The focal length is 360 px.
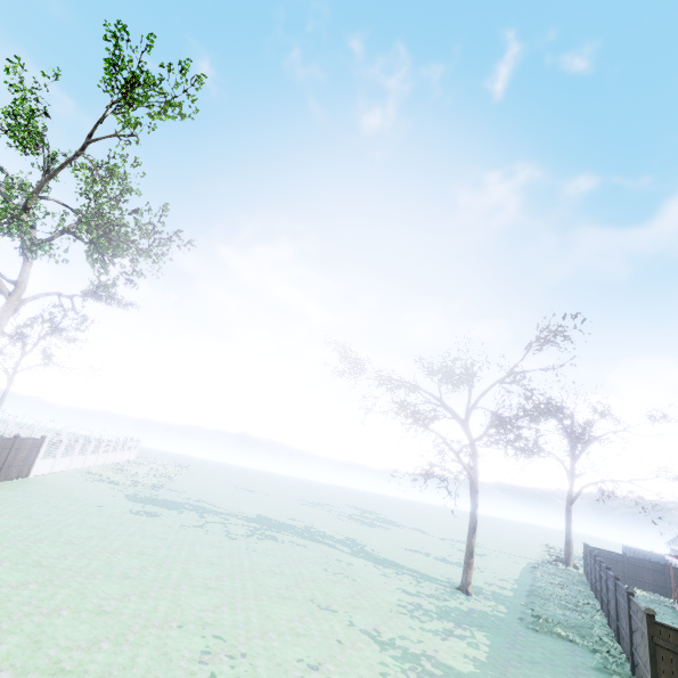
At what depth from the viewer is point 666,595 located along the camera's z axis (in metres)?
28.9

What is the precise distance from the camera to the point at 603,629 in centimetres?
1692

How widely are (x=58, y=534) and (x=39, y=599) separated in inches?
231

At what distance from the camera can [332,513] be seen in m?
38.2

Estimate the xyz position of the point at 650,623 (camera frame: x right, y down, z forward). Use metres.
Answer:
(8.33, 7.64, 10.09)

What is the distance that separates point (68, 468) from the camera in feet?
94.1

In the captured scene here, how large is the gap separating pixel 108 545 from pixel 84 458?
22.4m

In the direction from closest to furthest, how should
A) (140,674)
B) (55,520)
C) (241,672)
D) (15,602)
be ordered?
1. (140,674)
2. (241,672)
3. (15,602)
4. (55,520)

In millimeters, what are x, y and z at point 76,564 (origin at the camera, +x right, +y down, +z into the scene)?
(-8348, 7182, 11600)

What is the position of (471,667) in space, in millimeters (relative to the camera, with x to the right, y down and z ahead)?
(3722, 9268, 10553)

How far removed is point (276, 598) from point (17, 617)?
7030 millimetres

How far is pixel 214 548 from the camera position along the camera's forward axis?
53.8 feet

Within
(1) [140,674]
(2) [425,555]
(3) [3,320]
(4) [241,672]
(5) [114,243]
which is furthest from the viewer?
(5) [114,243]

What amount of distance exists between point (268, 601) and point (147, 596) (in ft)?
12.2

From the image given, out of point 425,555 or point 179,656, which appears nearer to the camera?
point 179,656

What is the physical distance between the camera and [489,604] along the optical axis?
1741 centimetres

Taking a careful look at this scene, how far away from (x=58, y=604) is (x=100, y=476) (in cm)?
2428

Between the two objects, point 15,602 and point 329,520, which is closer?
point 15,602

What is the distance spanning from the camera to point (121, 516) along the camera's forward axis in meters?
18.3

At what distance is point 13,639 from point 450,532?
43.9m

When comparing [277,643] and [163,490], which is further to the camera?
[163,490]

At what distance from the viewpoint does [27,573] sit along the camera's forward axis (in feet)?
33.7

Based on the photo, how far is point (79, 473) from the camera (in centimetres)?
2854
